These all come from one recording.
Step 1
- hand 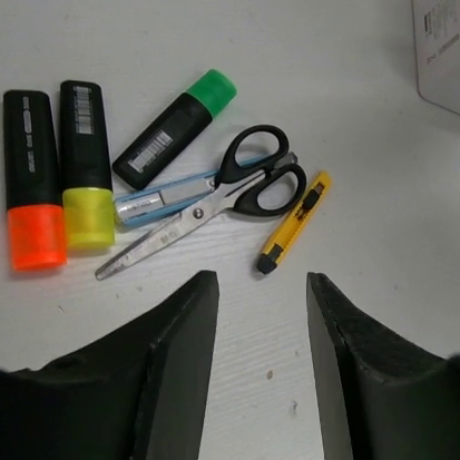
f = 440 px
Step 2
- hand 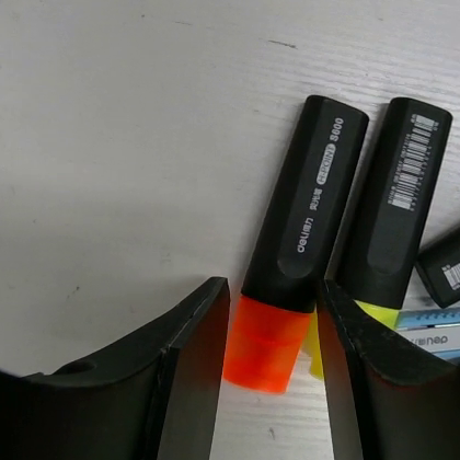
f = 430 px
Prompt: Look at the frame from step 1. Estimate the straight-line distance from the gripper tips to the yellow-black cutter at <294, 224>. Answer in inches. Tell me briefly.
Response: roughly 6.6 inches

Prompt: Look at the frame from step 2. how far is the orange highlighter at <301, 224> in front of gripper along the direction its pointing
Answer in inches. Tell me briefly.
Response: 0.6 inches from the fingertips.

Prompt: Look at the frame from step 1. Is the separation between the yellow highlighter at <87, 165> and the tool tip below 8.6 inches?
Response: yes

